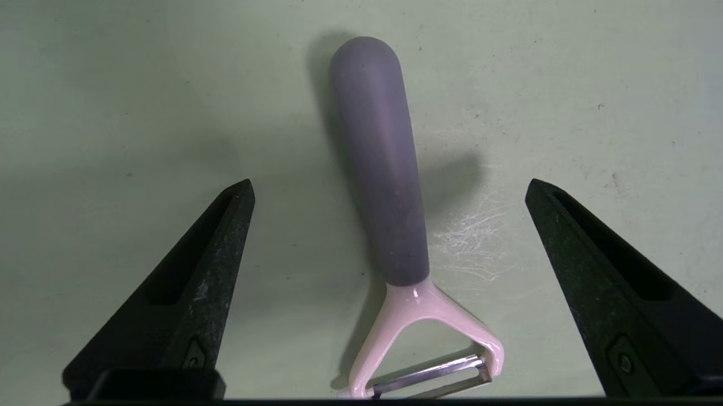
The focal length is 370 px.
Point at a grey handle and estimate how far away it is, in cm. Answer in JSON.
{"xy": [365, 69], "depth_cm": 11.0}
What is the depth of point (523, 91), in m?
0.14
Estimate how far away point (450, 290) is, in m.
0.16
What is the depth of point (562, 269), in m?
0.10
